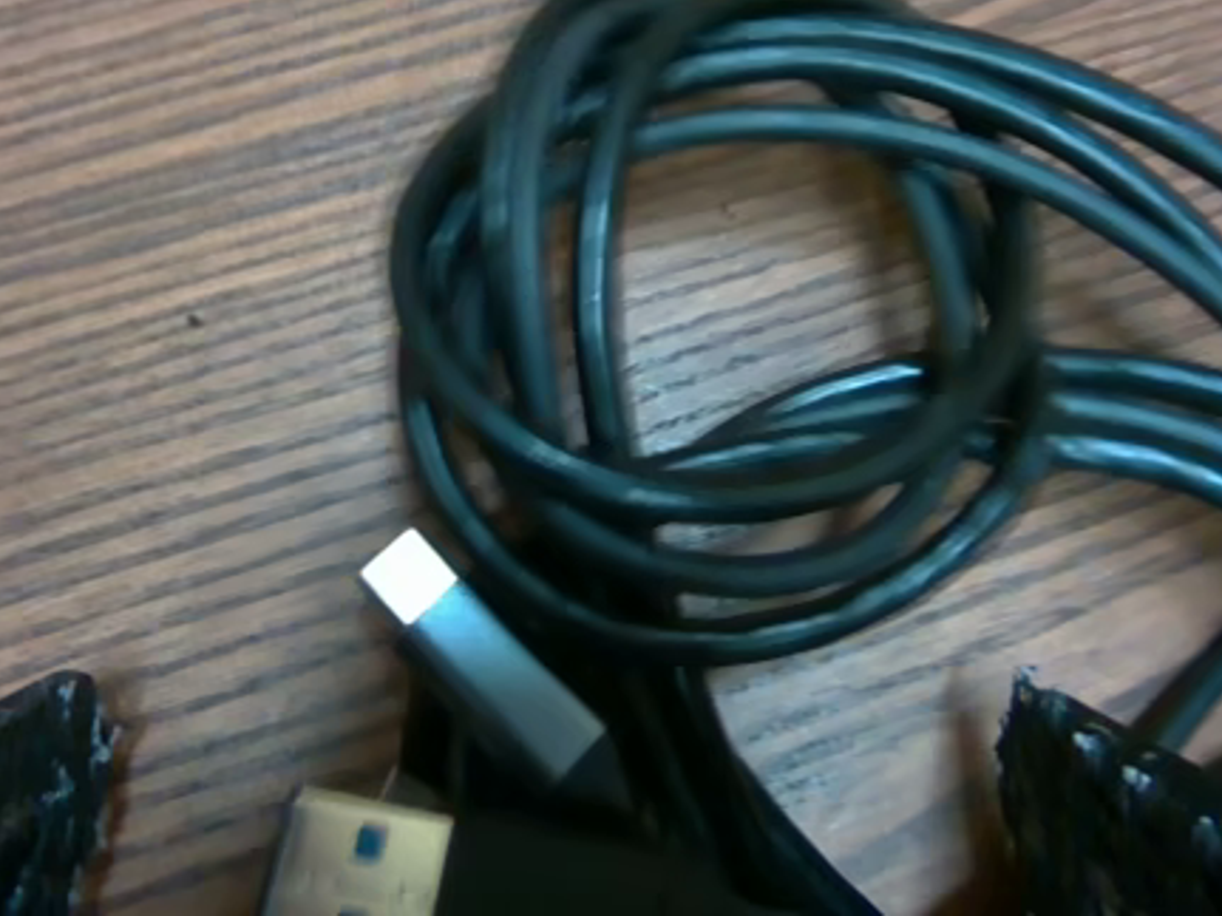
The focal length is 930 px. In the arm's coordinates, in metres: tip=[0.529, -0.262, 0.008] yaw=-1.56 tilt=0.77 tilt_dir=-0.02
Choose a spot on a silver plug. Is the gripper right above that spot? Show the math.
Silver plug: pixel (477, 645)
Spot straight below the gripper: (560, 732)
Gap right in the image ≈ -0.009 m
Gap up in the image ≈ 0.008 m
Image right, in the arm's axes = (cos(yaw), sin(yaw)) = (cos(-1.56), sin(-1.56)) = (0.011, -1.000)
Image up, in the arm's axes = (-sin(yaw), cos(yaw)) = (1.000, 0.011)
Move = gap right * image right + gap up * image up = -0.009 * (0.011, -1.000) + 0.008 * (1.000, 0.011) = (0.008, 0.009) m
Goal = tip + move = (0.529, -0.262) + (0.008, 0.009) = (0.537, -0.253) m
Distance to move = sqrt(0.008^2 + 0.009^2) = 0.012 m
Lined up (within 0.02 m)? 0.012 < 0.02, so yes
